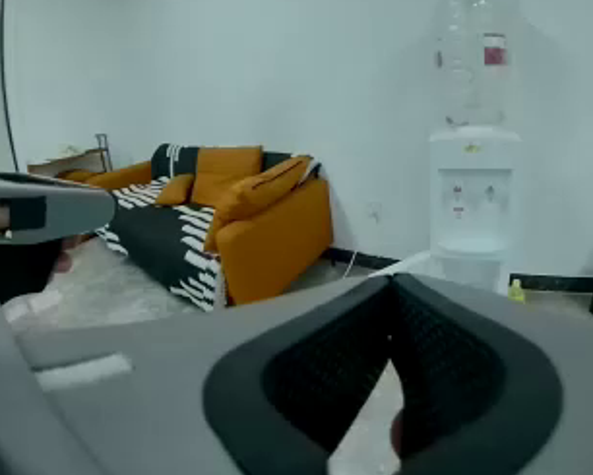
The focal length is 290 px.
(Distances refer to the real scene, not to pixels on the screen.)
The segment joining point [156, 138] and point [326, 204] has a length of 5.8ft.
Looking at point [156, 138] and point [334, 173], what sits nearer the lens is point [334, 173].
Weighing point [311, 316] against point [326, 204] for camera distance, the nearer is point [311, 316].
The depth of point [227, 140] is 6.5ft.
Point [289, 132] has a depth from the camera of 5.3ft.
